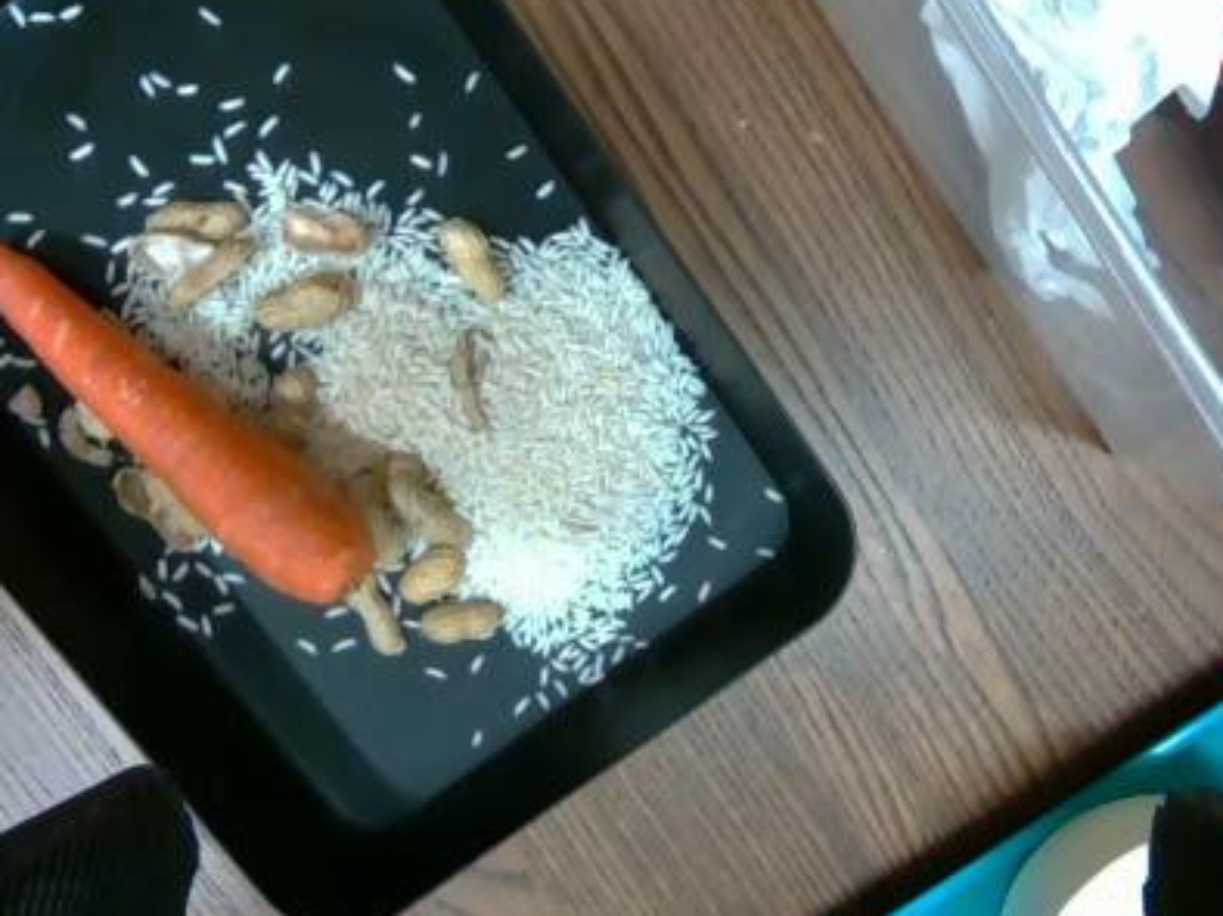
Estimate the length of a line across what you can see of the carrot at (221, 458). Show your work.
Actual span ≈ 12.8 cm
Edge pixels: (11, 248), (349, 586)
Apparent span = √((349 − 11)² + (586 − 248)²) = 478 px
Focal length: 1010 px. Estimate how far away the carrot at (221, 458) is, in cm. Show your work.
Distance from the camera = focal length × actual span ÷ apparent span = 1010 × 12.8 ÷ 478 = 27.0 cm
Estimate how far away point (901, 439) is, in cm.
30.4
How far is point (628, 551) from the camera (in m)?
0.298
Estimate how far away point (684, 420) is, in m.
0.295
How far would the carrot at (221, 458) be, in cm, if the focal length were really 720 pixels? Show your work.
Distance from the camera = focal length × actual span ÷ apparent span = 720 × 12.8 ÷ 478 = 19.3 cm
